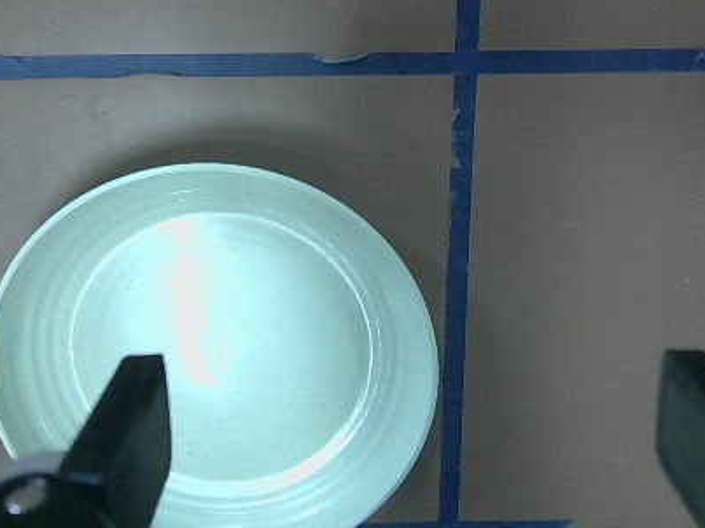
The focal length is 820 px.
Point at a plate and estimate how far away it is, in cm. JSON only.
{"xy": [282, 313], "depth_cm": 37.1}
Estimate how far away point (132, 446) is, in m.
0.121
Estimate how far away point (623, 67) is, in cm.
34.9
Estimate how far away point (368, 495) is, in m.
0.379
